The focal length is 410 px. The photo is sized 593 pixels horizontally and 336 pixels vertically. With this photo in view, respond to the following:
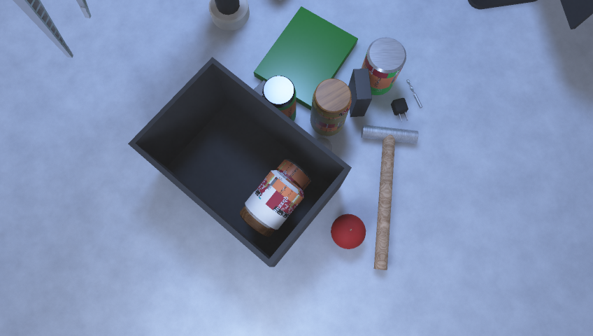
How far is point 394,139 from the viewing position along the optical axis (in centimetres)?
81.6

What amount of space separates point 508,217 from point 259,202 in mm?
496

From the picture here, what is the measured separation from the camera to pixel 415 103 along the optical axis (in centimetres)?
85.8

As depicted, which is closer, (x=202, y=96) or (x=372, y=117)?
(x=202, y=96)

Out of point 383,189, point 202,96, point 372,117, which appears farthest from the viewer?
point 372,117

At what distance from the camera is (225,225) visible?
0.63 m

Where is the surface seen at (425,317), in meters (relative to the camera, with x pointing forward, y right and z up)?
(0.760, 0.239, -0.277)

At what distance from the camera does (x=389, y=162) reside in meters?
0.80

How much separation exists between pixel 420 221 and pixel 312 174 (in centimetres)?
23.0

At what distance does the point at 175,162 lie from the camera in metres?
0.82

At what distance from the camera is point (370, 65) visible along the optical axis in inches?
30.03

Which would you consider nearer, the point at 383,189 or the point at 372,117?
the point at 383,189

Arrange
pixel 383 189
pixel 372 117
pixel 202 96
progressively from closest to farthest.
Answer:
pixel 202 96
pixel 383 189
pixel 372 117

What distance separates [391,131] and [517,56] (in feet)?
1.12

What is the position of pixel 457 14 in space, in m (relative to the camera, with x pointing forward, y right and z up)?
(0.908, 0.357, 0.340)

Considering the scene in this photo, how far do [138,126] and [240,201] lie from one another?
266mm

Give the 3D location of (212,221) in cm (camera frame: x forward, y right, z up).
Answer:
(79.9, -16.3, -10.4)

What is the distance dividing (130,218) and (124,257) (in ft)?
0.24

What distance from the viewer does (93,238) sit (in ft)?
2.59

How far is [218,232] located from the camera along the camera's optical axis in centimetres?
79.4

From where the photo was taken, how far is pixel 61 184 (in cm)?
81.4

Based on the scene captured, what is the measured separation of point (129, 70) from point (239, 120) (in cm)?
26.3

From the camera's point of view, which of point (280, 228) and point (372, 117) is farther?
point (372, 117)
